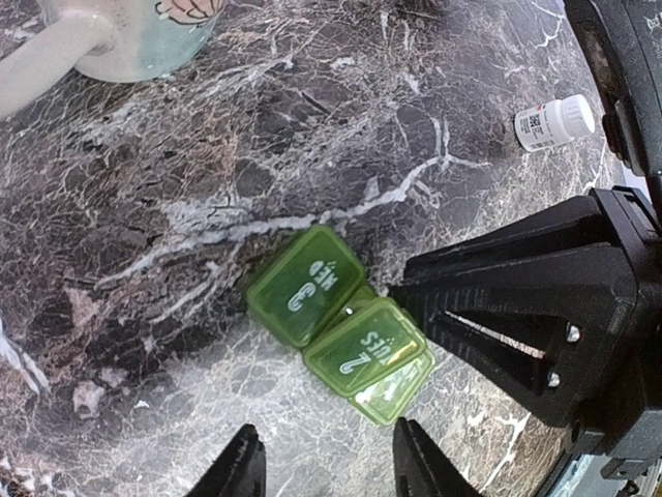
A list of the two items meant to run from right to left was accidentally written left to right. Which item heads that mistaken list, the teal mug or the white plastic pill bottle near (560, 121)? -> The teal mug.
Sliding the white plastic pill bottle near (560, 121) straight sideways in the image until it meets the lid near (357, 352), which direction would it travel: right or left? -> Left.
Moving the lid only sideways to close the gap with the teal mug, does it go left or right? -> Left.
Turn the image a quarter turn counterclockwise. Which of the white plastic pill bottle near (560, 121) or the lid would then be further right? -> The lid.
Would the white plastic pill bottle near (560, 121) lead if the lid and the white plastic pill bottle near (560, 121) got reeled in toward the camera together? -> No.
